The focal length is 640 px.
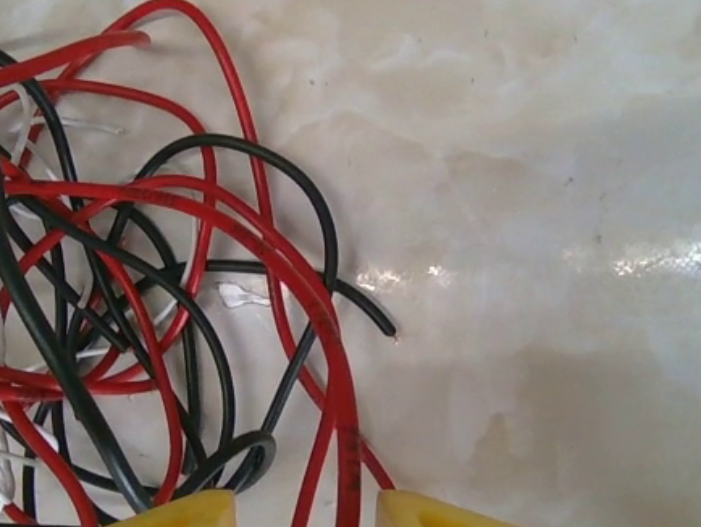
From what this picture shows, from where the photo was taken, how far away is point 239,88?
16.5 cm

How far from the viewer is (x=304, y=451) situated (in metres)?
0.167

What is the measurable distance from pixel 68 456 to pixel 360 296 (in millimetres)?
100

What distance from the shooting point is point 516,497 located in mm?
156

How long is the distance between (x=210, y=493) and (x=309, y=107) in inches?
4.25

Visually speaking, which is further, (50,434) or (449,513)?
(50,434)

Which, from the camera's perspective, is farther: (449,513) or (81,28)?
(81,28)

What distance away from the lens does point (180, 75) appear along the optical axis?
17.3 centimetres

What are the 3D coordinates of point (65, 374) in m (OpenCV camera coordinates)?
(-0.044, 0.017, 0.094)

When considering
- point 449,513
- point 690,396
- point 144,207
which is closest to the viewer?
point 449,513

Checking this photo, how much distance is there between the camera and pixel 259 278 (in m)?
0.169

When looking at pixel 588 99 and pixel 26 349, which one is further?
pixel 26 349

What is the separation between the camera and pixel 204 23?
16.6cm

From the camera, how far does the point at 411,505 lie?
0.275ft

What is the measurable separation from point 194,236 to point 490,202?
0.077 meters

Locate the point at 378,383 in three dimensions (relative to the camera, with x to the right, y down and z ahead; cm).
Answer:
(0.7, 3.1, 16.3)

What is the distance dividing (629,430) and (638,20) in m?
0.094

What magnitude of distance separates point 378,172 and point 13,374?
0.099 metres

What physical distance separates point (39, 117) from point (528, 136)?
134mm

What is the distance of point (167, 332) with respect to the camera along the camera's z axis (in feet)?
0.559

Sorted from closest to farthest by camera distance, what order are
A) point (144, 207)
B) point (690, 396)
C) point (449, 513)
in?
point (449, 513) → point (690, 396) → point (144, 207)

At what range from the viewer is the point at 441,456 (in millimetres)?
160

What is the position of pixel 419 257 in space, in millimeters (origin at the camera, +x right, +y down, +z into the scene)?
(17, -1, 160)
